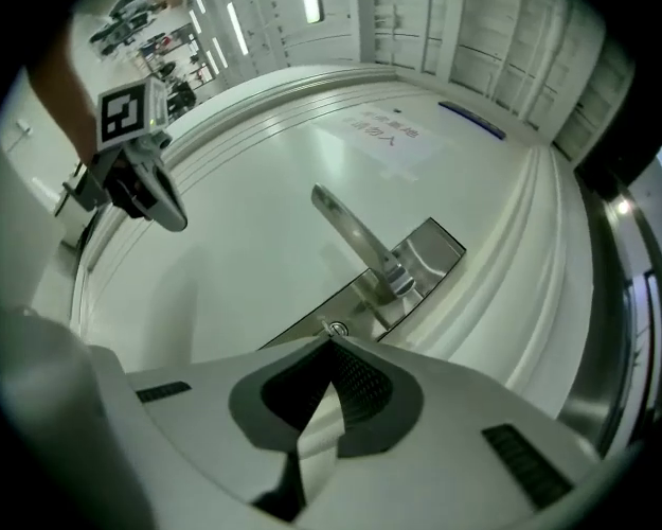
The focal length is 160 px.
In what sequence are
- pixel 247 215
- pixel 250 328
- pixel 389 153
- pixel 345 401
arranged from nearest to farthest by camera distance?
pixel 345 401
pixel 250 328
pixel 247 215
pixel 389 153

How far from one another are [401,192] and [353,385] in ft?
0.862

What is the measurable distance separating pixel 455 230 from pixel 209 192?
0.480 m

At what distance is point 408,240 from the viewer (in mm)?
201

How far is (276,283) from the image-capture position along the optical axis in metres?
0.199

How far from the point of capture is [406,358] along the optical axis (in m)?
0.074

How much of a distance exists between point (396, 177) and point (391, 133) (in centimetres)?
17.7

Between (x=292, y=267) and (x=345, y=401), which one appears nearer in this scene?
(x=345, y=401)

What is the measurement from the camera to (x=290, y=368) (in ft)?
0.226

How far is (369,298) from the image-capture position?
0.173 m

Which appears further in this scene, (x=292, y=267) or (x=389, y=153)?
(x=389, y=153)

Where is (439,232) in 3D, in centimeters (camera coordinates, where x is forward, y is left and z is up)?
(20.0, -15.4, 4.5)

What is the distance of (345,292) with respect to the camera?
0.592ft

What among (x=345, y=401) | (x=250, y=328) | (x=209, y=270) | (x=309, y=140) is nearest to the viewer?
(x=345, y=401)

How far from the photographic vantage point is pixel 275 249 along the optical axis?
21.6 centimetres

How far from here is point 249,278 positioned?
20.5 cm

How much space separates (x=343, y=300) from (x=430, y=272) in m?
0.113

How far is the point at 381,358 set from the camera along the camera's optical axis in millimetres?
74

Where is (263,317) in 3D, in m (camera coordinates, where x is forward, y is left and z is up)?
(0.185, 0.084, -0.065)

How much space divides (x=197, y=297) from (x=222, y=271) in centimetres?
5.9

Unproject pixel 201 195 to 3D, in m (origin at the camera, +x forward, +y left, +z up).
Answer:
(0.288, 0.294, 0.156)

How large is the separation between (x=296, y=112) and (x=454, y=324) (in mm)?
676

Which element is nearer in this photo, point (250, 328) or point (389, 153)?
point (250, 328)
